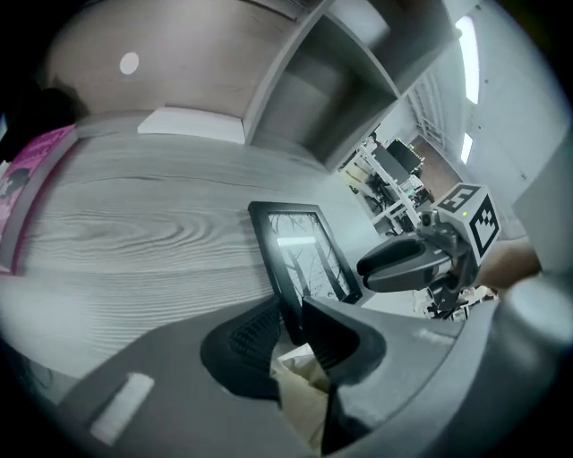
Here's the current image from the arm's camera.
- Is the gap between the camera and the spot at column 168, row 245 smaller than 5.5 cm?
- no
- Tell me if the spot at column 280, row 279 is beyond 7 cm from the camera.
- yes
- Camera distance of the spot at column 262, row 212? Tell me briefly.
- Around 15.2 cm.
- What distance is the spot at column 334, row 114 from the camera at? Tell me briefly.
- It's roughly 31.7 cm from the lens.
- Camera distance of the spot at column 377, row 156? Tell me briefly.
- About 188.8 cm.
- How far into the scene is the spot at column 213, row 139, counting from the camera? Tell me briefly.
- Around 19.4 cm.
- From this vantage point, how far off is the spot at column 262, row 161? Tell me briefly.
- I'd estimate 22.7 cm.
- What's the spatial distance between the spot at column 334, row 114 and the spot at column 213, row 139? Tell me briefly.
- 35.2 cm
